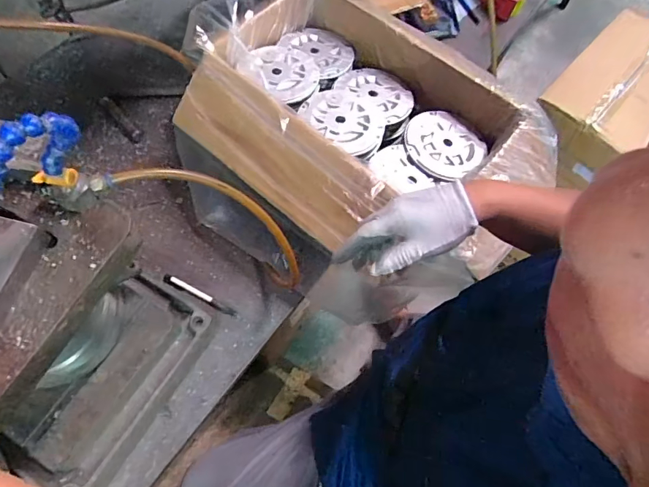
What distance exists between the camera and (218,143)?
0.679 meters

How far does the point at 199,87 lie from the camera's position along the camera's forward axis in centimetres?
66.8

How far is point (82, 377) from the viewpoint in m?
0.601

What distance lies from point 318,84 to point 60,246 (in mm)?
474

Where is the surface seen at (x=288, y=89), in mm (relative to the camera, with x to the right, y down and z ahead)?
(-58, -248, 706)

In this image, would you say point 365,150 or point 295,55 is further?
point 295,55

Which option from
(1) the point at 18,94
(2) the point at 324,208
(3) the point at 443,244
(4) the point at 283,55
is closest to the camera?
(3) the point at 443,244

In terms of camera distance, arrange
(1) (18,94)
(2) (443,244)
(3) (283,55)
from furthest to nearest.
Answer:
(1) (18,94) → (3) (283,55) → (2) (443,244)

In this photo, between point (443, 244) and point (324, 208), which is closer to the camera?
point (443, 244)

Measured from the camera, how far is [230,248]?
76.7 centimetres

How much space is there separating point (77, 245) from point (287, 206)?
29.8 centimetres

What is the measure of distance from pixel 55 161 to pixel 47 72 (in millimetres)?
710

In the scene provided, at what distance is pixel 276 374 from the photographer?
114.8 cm

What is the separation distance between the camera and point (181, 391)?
659 mm

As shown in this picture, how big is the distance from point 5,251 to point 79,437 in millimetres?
301

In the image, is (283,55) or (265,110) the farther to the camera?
(283,55)

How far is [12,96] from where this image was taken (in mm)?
910

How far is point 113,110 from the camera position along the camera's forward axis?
0.885 meters

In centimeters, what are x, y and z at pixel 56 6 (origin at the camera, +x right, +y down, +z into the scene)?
(-55.9, -49.5, 91.1)

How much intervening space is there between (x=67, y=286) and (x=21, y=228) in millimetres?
66

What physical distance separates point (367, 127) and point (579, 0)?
1.780 m

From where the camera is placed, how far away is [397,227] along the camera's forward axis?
0.444 meters

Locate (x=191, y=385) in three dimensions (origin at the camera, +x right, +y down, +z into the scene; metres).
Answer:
(-0.200, 0.215, 0.660)
